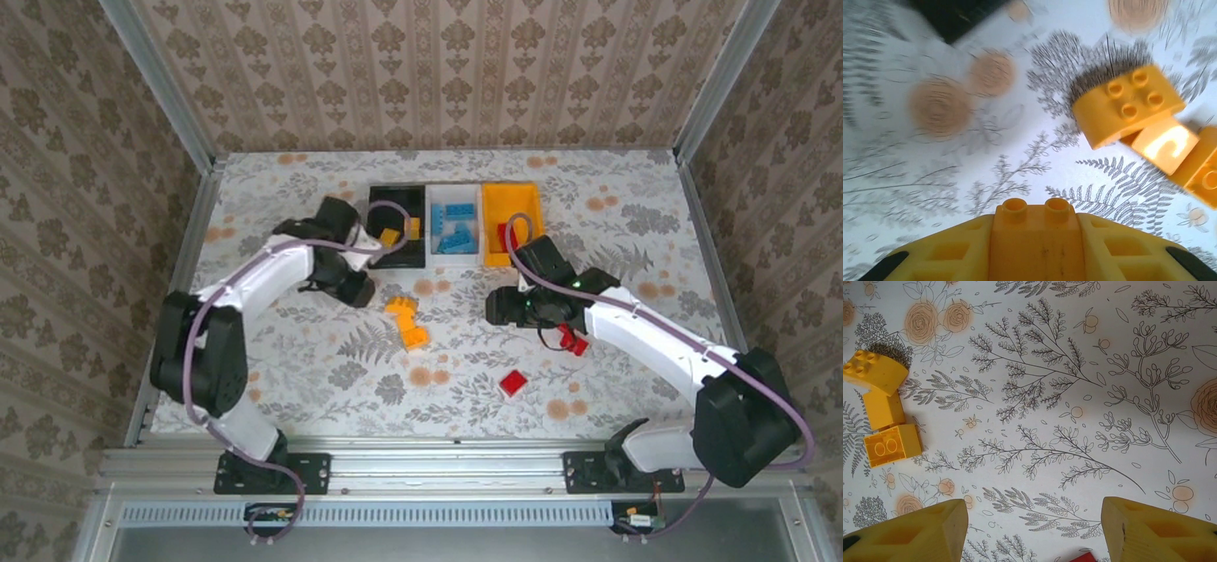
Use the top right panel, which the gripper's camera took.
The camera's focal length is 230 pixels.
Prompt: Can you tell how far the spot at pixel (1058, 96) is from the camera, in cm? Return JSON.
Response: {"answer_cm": 15.4}

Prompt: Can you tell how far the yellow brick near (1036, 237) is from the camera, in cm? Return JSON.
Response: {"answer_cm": 7.4}

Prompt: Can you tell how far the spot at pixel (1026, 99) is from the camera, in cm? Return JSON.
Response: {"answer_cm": 15.3}

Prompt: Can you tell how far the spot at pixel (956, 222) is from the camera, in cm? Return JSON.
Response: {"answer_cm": 16.7}

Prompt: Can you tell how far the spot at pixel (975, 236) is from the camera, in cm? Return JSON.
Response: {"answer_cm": 7.1}

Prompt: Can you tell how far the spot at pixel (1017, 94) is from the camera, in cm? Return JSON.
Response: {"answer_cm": 15.2}

